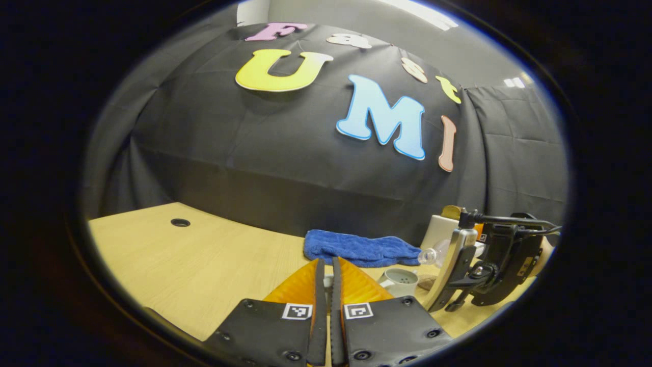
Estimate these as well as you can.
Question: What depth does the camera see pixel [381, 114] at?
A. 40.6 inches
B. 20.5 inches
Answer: B

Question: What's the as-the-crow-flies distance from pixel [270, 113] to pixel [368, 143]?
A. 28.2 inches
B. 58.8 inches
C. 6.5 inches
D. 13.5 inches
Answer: D

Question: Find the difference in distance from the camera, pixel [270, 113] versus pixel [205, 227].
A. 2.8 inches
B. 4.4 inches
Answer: B

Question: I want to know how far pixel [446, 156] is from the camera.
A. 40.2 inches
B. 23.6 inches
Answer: B

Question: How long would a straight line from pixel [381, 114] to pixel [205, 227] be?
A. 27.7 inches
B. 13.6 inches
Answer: A

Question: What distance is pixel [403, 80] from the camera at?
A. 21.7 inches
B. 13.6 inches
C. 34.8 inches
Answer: A

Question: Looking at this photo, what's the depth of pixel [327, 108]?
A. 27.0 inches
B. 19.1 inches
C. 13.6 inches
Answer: B

